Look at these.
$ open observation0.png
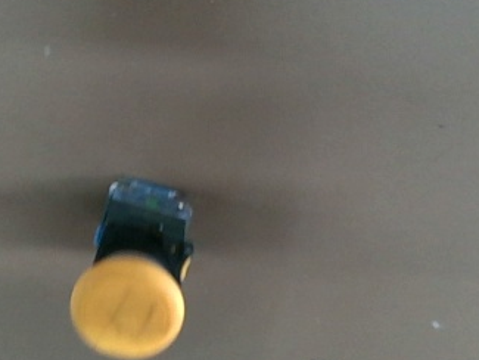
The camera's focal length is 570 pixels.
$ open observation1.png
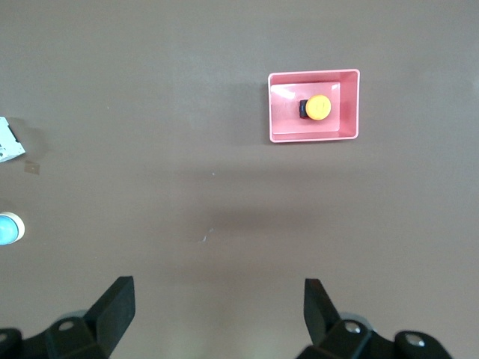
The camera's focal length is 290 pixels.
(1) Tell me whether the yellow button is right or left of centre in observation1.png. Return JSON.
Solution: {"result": "right"}
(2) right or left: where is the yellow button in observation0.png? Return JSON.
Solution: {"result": "left"}
